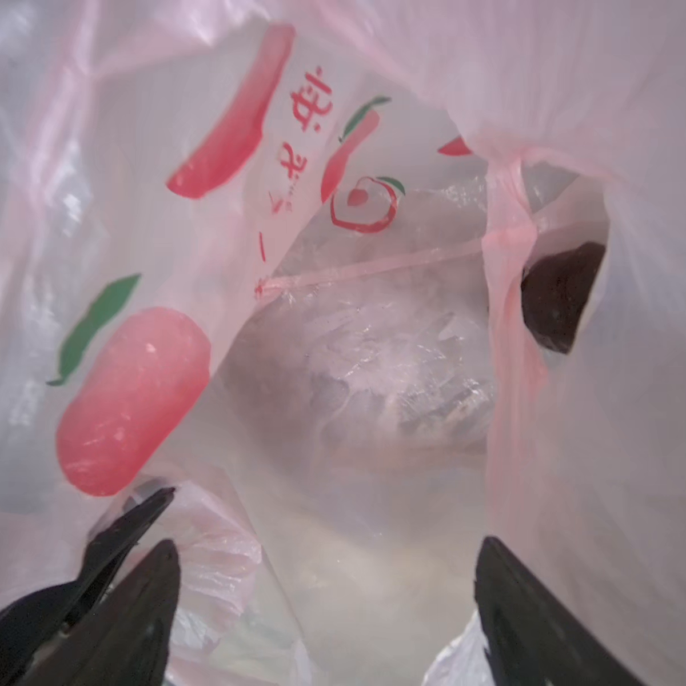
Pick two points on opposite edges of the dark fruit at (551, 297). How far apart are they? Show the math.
Real span ≈ 5.4 cm
Opposite edges: (536, 342), (569, 249)
Apparent span = sqrt((569 - 536)^2 + (342 - 249)^2) = 99 px
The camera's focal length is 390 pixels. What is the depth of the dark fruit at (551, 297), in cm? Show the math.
Depth = focal length * real span / apparent span = 390 * 5.4 / 99 = 21.3 cm
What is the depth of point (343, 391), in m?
0.30
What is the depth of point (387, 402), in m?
0.29
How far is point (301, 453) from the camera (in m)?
0.31
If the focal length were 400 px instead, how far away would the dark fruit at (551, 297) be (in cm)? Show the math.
Depth = focal length * real span / apparent span = 400 * 5.4 / 99 = 21.8 cm
